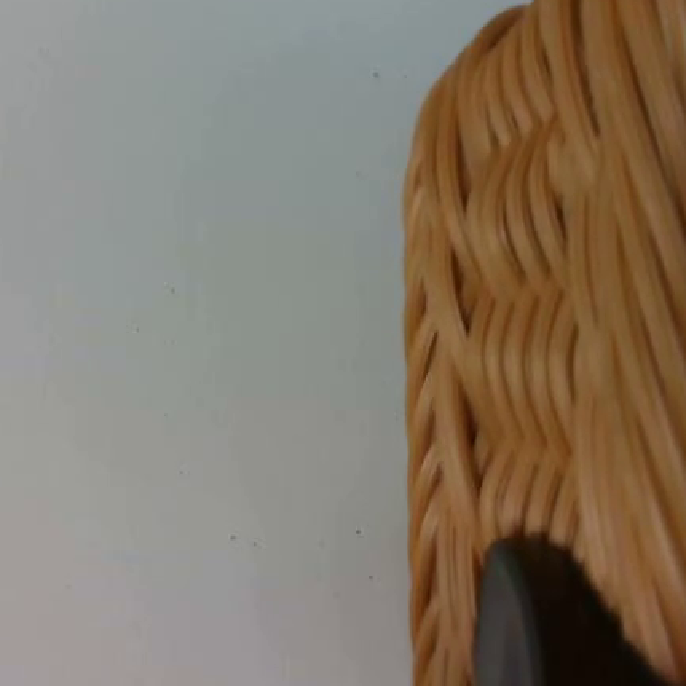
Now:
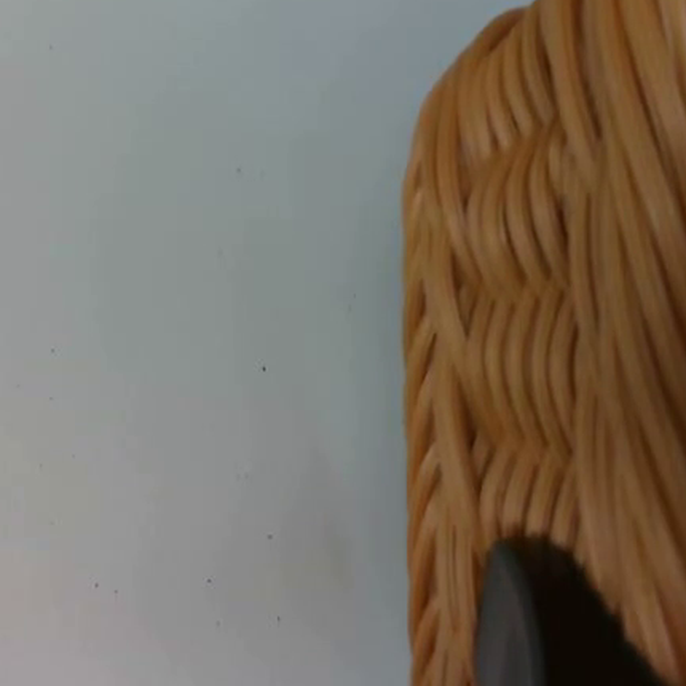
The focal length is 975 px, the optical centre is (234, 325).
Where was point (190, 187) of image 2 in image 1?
[317, 105]
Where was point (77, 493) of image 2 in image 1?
[205, 444]
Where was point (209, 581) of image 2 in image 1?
[356, 534]
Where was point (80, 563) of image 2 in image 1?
[212, 517]
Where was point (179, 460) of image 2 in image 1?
[316, 405]
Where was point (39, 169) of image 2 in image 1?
[147, 100]
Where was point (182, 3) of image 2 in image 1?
out of view
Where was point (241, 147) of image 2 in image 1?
[374, 54]
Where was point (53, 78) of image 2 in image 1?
out of view
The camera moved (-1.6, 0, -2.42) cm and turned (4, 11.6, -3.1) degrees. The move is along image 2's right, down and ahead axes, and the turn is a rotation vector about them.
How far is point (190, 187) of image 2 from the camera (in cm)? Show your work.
Same point in image 1: (317, 105)
Lens distortion: small
Corrected for the turn = (317, 105) rotated by (-4, -11.6, 3.1) degrees = (129, 175)
Disparity in x = 129 - 190 = -61 px
Pixels from centre = 129 - 234 = -105 px
Depth = (focal length * move right - pixels from centre * move ahead) / disparity = (975 * (-1.6) - (-105) * (-2.42)) / (-61) = (-1560 - 254.1) / (-61) = -1814.1 / (-61) = 29.7 cm
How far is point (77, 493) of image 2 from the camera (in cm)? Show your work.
Same point in image 1: (205, 444)
Lens distortion: small
Corrected for the turn = (205, 444) rotated by (-4, -11.6, 3.1) degrees = (-7, 511)
Disparity in x = -7 - 77 = -84 px
Pixels from centre = -7 - 234 = -241 px
Depth = (focal length * move right - pixels from centre * move ahead) / disparity = (975 * (-1.6) - (-241) * (-2.42)) / (-84) = (-1560 - 583.22) / (-84) = -2143.22 / (-84) = 25.5 cm
